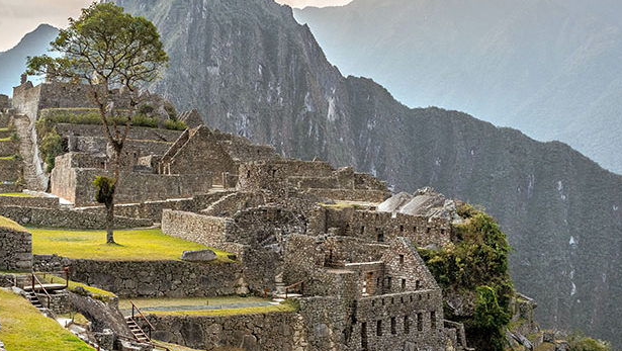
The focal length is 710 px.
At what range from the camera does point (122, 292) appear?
73.6 ft

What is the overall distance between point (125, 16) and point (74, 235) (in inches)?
399

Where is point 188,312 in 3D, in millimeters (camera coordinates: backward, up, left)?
(-21025, -4114, 3683)

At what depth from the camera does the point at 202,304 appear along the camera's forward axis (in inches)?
886

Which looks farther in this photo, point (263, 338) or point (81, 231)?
point (81, 231)

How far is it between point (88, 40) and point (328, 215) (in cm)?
1468

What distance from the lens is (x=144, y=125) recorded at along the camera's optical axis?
5141cm

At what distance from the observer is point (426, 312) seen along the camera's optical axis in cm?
2861

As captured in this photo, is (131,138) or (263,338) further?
(131,138)

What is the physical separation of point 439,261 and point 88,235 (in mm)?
15856

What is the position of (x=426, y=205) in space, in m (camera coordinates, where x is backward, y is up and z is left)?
(-36.96, -1.55, -5.75)

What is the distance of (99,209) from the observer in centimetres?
3279

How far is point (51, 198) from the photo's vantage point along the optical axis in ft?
114

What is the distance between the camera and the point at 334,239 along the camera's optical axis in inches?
1097

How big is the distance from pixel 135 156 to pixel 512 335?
25.0 m

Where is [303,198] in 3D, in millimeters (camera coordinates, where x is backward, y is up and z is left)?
(-37759, -1238, 421)

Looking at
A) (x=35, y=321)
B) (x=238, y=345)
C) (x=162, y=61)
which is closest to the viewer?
(x=35, y=321)

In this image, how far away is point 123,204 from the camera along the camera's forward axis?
35893 mm

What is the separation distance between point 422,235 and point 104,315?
20.7m

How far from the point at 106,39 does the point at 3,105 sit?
32086 millimetres

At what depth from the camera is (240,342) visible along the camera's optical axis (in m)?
21.6

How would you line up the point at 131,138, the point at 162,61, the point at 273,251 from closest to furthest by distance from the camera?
1. the point at 273,251
2. the point at 162,61
3. the point at 131,138
